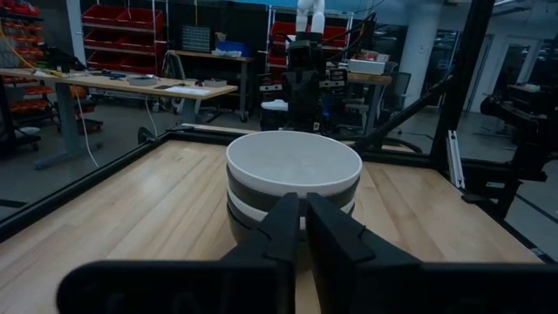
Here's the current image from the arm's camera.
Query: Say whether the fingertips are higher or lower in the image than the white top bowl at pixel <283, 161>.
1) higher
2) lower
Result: 2) lower
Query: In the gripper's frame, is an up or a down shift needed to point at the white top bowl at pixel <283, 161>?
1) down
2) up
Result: 1) down
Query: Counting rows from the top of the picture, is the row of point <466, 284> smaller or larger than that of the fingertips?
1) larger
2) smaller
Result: 1) larger
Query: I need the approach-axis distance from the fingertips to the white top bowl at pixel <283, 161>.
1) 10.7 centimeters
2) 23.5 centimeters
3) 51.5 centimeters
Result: 2) 23.5 centimeters
